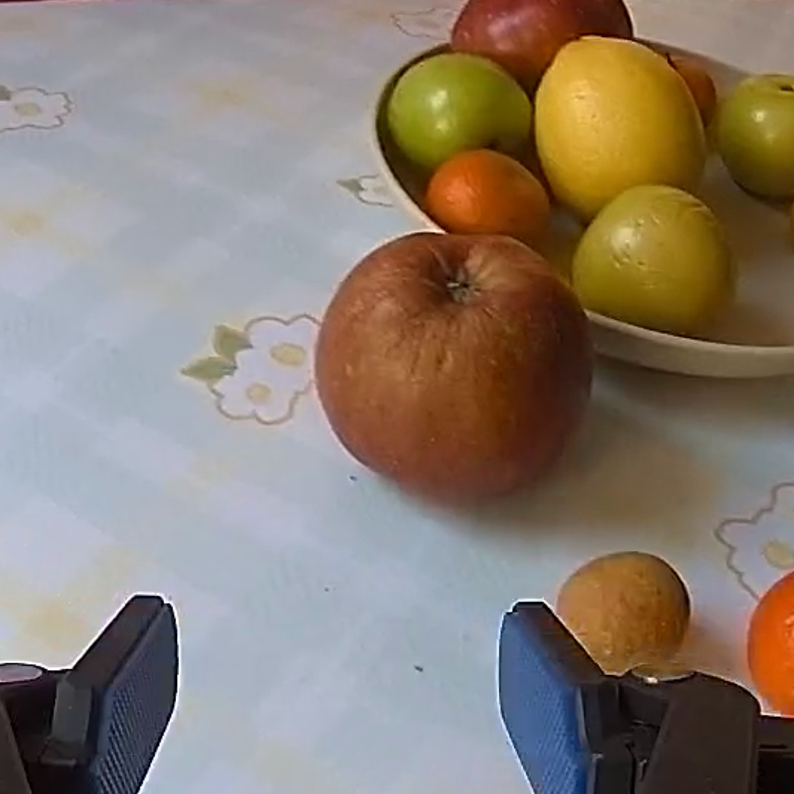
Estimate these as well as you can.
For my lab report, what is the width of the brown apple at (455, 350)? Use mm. About 64 mm.
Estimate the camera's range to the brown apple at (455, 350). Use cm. Somewhere near 24.1 cm.
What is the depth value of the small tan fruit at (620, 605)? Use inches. Estimated at 8.8 in.
